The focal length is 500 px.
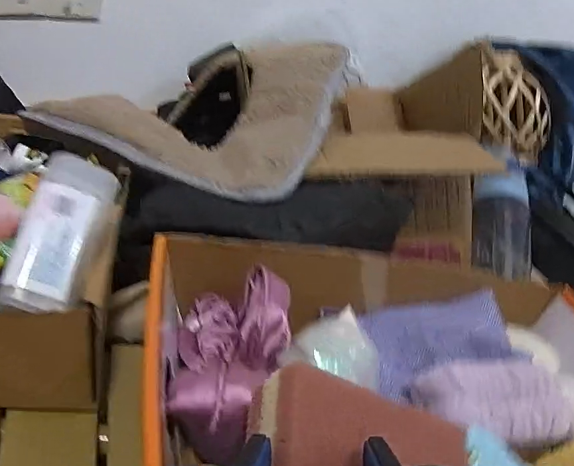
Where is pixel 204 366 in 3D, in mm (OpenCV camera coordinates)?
(-40, 64, 231)

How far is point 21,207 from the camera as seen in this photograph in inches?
11.70

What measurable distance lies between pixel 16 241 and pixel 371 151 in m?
0.32

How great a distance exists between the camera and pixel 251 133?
44.1cm

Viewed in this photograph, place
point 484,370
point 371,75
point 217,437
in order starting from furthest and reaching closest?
point 371,75 > point 484,370 > point 217,437

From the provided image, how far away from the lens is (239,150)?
0.42 m

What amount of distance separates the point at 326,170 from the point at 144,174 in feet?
0.47

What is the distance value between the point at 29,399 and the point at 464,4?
878 mm

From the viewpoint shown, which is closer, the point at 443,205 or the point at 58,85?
the point at 443,205

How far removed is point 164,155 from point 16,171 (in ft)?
0.48

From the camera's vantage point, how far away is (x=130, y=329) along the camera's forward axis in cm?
30.9

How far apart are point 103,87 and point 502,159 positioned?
1.937ft

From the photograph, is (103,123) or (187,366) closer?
(187,366)

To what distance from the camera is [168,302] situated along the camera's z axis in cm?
25.6

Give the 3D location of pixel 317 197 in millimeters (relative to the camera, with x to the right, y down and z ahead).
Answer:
(22, -26, 362)

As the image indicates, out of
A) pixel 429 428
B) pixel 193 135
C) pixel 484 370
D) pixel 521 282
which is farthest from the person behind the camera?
pixel 193 135

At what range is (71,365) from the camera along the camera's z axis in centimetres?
22.4

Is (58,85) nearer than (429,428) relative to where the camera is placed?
No

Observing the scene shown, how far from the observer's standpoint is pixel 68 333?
0.705 feet

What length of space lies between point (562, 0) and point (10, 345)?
3.450 ft

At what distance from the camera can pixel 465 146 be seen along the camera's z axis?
1.530 feet

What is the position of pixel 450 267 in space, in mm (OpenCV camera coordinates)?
(118, 23, 344)

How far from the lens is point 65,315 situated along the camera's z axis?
0.21m
